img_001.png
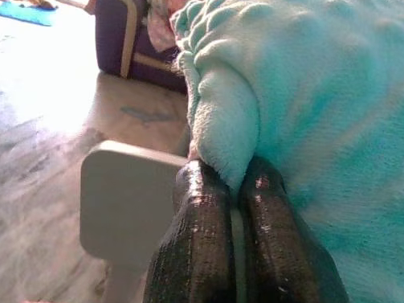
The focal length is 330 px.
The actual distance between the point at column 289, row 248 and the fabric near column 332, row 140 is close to 5 cm.
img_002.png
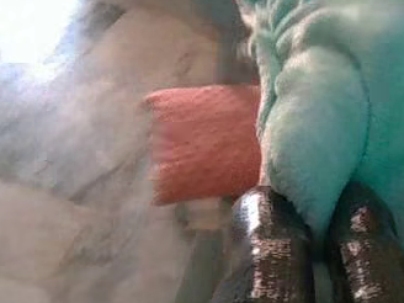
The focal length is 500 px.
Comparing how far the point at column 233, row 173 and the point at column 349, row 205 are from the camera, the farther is the point at column 233, row 173.
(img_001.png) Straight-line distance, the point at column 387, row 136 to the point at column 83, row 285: 101 cm.
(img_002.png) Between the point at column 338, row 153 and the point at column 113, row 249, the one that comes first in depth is the point at column 338, row 153.
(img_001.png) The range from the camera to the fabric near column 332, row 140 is 9 cm.
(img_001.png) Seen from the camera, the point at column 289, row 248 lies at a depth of 6 cm.
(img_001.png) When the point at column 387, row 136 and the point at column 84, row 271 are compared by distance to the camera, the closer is the point at column 387, row 136.
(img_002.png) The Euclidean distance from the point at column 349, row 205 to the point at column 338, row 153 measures 1 cm.
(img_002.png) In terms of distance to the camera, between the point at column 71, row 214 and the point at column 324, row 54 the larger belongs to the point at column 71, row 214.
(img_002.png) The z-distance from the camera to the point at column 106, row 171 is 127 cm.
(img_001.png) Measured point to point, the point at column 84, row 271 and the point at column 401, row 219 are 103 cm apart.
